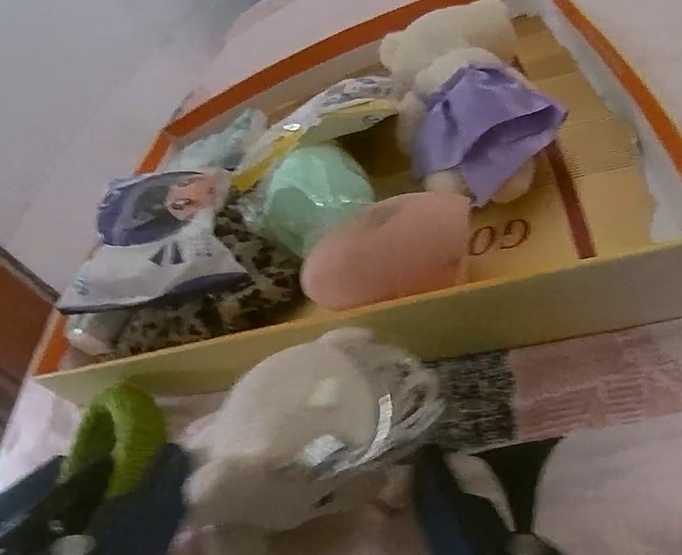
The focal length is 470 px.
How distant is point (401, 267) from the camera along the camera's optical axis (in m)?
0.12

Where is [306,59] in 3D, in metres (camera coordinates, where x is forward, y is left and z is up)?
(0.294, 0.021, 0.148)

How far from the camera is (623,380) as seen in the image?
0.11 metres

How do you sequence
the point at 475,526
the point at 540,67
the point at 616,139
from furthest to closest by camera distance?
1. the point at 540,67
2. the point at 616,139
3. the point at 475,526

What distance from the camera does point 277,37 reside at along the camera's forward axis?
50.0 centimetres

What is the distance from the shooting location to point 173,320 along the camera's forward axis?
188mm

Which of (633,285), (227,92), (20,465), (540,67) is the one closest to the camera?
(633,285)

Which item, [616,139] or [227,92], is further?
[227,92]

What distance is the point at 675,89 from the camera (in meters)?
0.16

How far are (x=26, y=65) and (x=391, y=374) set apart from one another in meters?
0.49

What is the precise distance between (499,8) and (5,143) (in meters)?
0.41

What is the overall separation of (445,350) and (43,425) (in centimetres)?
24.9

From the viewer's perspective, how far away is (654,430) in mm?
95

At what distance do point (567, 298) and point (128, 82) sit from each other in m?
0.58

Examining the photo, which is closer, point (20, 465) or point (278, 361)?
point (278, 361)

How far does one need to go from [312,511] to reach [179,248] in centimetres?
11.2

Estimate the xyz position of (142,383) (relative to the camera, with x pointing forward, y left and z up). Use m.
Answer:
(0.180, 0.083, -0.043)

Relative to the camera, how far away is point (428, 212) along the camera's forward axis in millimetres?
124

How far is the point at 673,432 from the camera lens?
0.09 metres

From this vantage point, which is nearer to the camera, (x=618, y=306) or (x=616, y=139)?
(x=618, y=306)

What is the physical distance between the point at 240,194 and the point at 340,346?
0.348ft

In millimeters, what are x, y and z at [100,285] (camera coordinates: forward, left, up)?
(164, 92, -2)

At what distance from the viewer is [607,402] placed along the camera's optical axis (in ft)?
0.35
